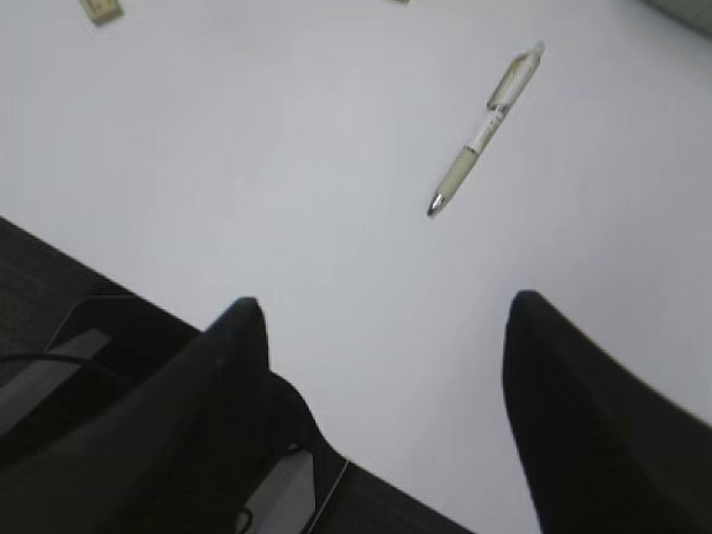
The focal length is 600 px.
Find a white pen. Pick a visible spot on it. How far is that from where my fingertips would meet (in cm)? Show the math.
Where the fingertips would meet: pixel (389, 341), depth ≈ 12.1 cm
White pen: pixel (488, 125), depth ≈ 40.8 cm
Forward = object depth - fingertip depth = 40.8 - 12.1 = 28.7 cm
Right of the fingertips ≈ 6.4 cm
Down from the fingertips ≈ -8.5 cm
Distance = √(forward² + right² + down²) = √(28.7² + 6.4² + (-8.5)²) = 30.6 cm
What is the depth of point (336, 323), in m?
0.403
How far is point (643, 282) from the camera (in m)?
0.404
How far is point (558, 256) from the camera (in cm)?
40.6
